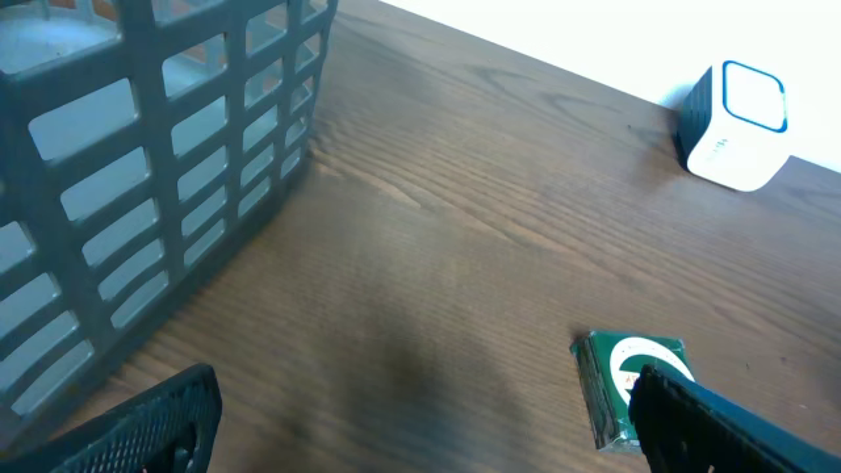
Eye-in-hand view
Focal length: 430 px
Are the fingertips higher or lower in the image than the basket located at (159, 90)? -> In the image, the fingertips appear lower than the basket located at (159, 90).
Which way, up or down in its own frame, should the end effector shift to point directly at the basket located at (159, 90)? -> In the gripper frame, pointing straight at the basket located at (159, 90) requires the gripper to move up.
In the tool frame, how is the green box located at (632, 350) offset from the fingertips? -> It's 123 mm to the right, 97 mm down and 125 mm forward.
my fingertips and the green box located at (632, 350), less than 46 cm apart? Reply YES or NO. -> YES.
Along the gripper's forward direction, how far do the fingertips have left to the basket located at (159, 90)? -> Looks like 54 mm.
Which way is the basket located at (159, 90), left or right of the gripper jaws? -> Left, no doubt.
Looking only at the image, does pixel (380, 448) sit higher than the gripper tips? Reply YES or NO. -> NO.
